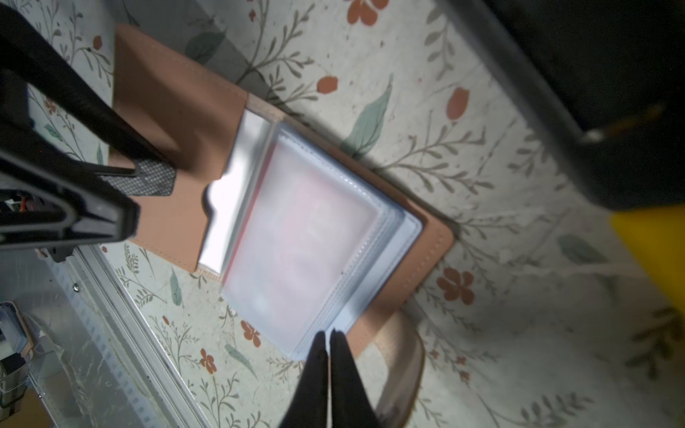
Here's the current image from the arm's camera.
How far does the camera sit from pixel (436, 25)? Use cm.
It's 7.8 centimetres away.
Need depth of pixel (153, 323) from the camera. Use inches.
Close to 8.1 inches.
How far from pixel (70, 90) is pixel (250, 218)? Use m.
Roughly 0.077 metres in a straight line.
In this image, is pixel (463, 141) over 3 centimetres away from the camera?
yes
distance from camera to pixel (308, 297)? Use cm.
11.0 centimetres, roughly.
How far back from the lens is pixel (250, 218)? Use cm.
Depth: 11.3 centimetres.
